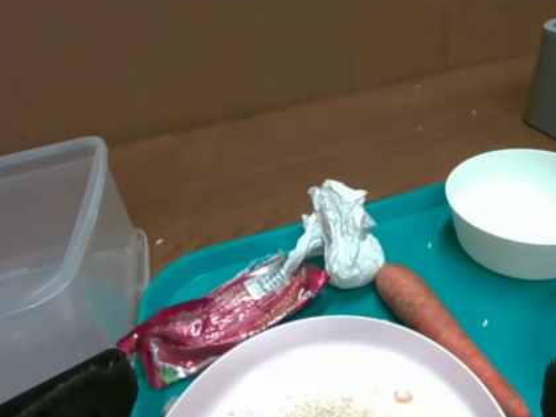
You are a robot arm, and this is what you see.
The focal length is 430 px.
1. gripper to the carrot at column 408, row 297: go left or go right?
Right
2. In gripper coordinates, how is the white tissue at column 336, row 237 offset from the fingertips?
Left: 2mm, then down: 69mm, then forward: 192mm
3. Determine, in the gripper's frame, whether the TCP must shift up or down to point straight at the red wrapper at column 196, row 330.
Down
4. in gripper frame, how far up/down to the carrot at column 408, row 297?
Down: 92mm
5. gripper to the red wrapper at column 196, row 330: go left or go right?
Left
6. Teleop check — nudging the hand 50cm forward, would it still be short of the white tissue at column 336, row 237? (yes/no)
No
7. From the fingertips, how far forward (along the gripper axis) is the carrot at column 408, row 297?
154mm
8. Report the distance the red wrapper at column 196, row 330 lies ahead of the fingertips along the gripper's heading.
142mm
